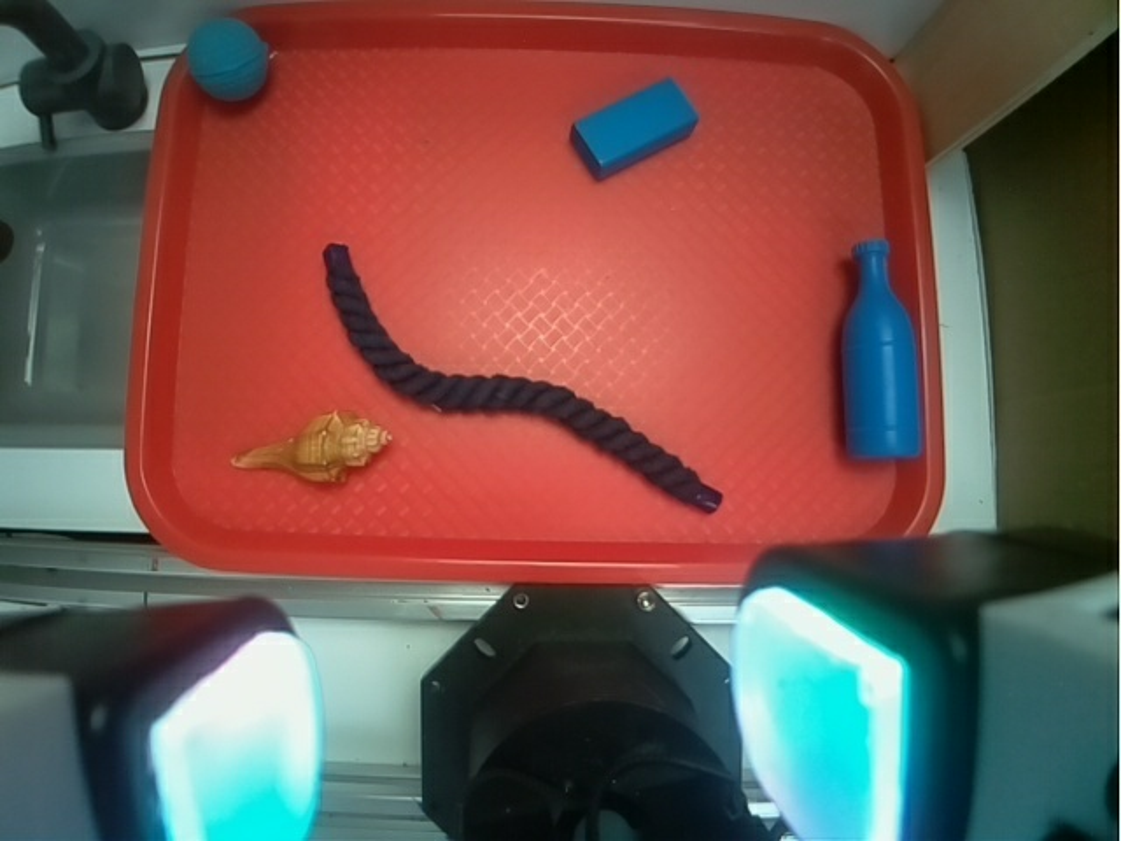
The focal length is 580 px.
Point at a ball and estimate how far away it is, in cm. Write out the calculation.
Pixel: (230, 58)
Edge pixels: (188, 59), (268, 59)
Apparent span = 268 − 188 = 80 px
Actual span ≈ 4.1 cm
Depth = focal length × actual span ÷ apparent span = 580 × 4.1 ÷ 80 = 29.7 cm
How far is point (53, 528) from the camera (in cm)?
28.8
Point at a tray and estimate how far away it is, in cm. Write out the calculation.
Pixel: (524, 158)
Edge pixels: (136, 288), (935, 295)
Apparent span = √((935 − 136)² + (295 − 288)²) = 799 px
Actual span ≈ 40.6 cm
Depth = focal length × actual span ÷ apparent span = 580 × 40.6 ÷ 799 = 29.5 cm
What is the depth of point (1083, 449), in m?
0.242
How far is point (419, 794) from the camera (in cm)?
27.6
